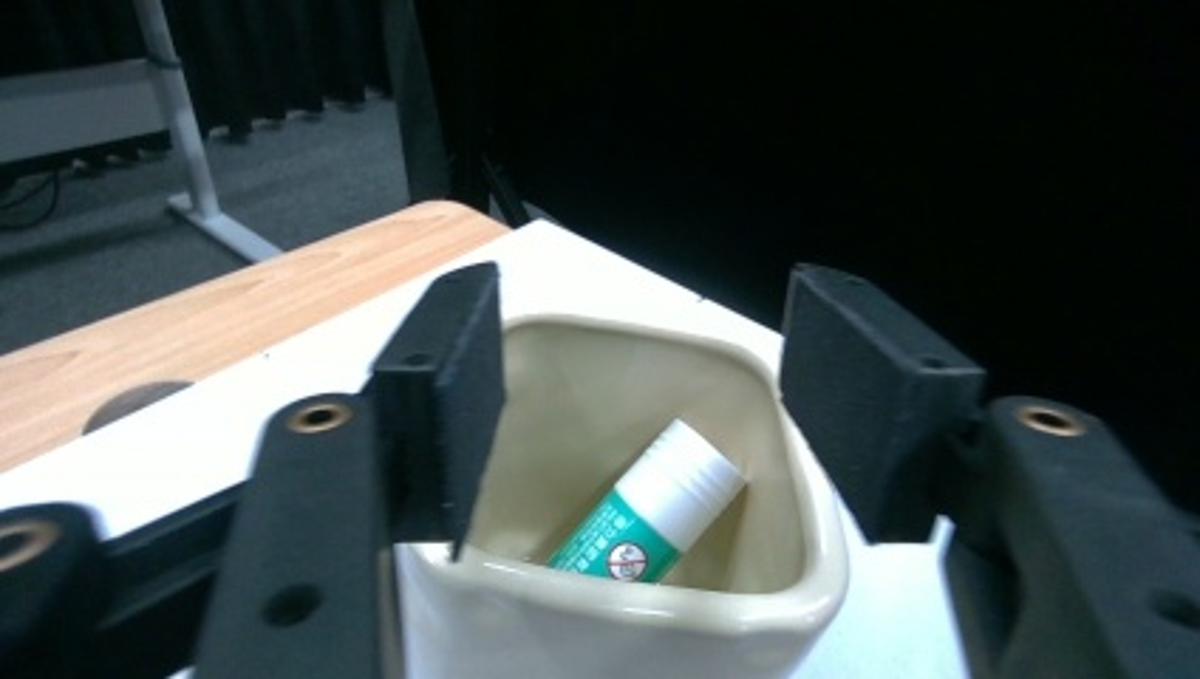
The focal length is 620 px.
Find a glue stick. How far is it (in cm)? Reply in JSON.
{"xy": [677, 488], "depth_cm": 15.7}
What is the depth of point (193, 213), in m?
1.53
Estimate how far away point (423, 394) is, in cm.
7.2
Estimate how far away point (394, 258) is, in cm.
39.3
